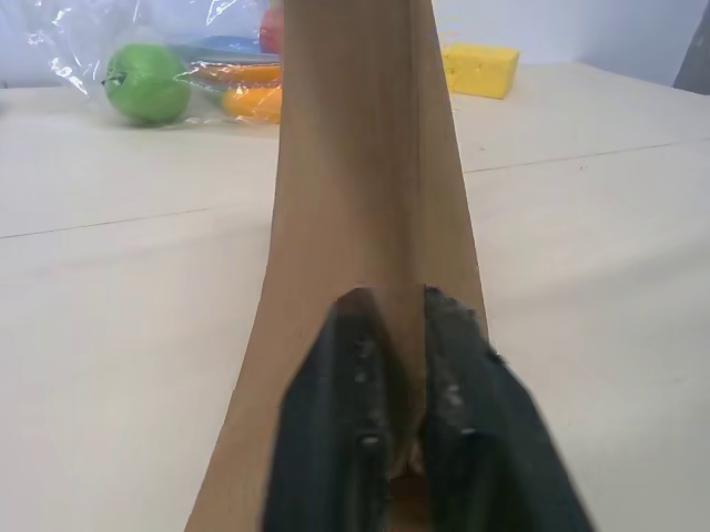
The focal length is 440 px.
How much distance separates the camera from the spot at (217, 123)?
401 mm
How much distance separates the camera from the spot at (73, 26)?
393 mm
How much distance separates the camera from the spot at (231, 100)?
395 mm
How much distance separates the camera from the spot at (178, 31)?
410 mm
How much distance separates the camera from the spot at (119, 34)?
381 mm
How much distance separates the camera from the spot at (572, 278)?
233 mm
